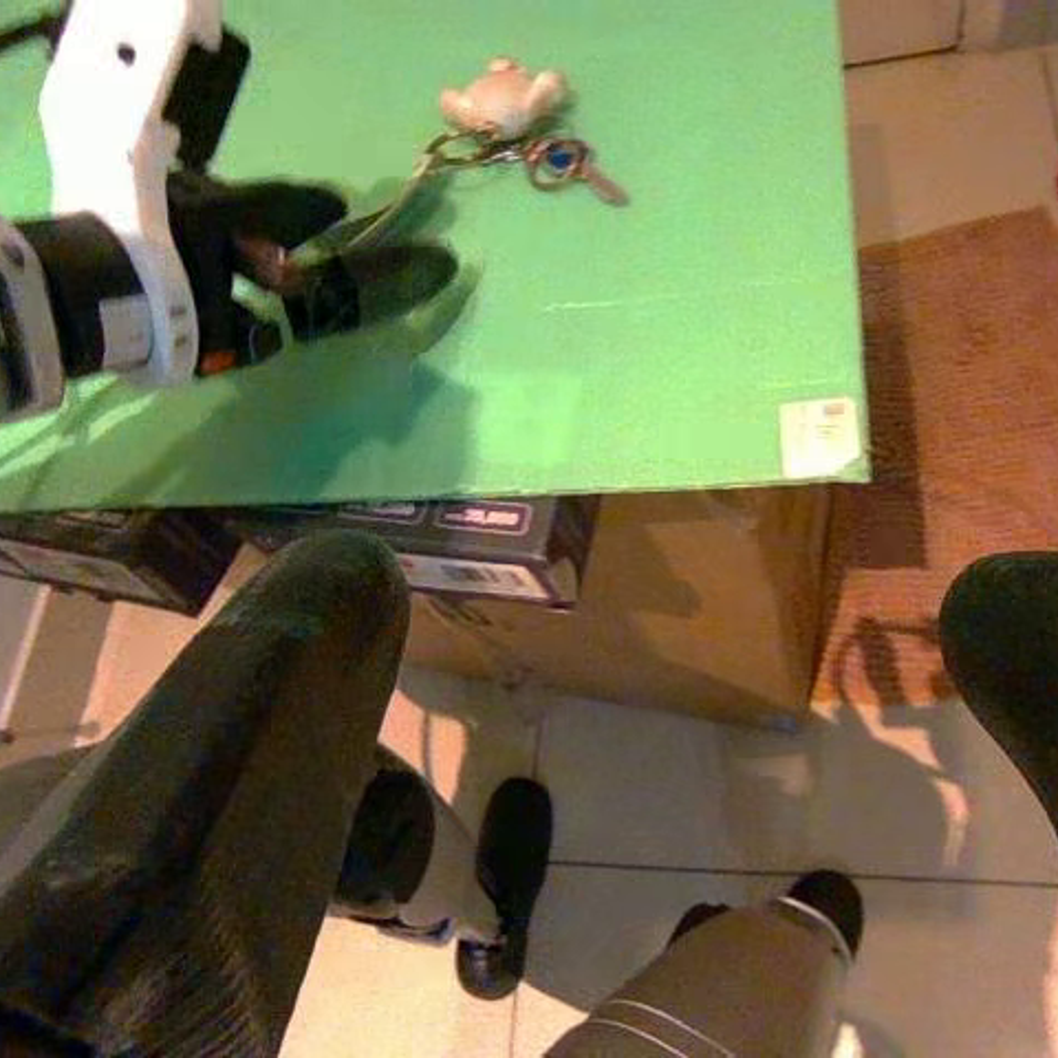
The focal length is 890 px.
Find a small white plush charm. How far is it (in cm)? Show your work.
Location: (499, 109)
Edge pixels: (460, 127), (550, 70)
Size in the image = sqrt((550 - 460)**2 + (127 - 70)**2) = 107 px
Real size ~ 4.4 cm
Distance = focal length * real size / size in the image = 890 * 4.4 / 107 = 36.6 cm
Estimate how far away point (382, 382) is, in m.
0.34
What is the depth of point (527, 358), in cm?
32.7
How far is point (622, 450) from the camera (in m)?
0.30
